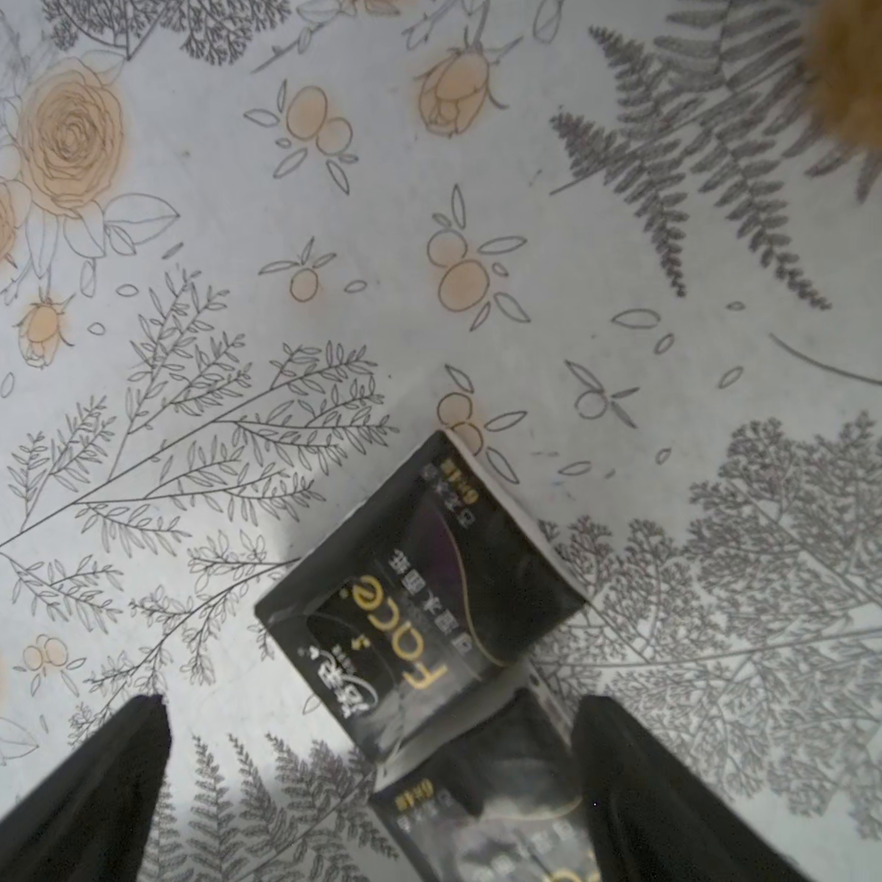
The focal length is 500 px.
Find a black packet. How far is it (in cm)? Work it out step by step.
Location: (428, 592)
Edges: (309, 685), (518, 511)
Size in pixels = √((518 - 309)² + (685 - 511)²) = 272 px
Physical size ≈ 6.2 cm
Depth = focal length · physical size / size in pixels = 500 · 6.2 / 272 = 11.4 cm
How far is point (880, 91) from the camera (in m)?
0.092
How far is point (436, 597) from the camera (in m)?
0.108
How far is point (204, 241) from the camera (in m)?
0.141
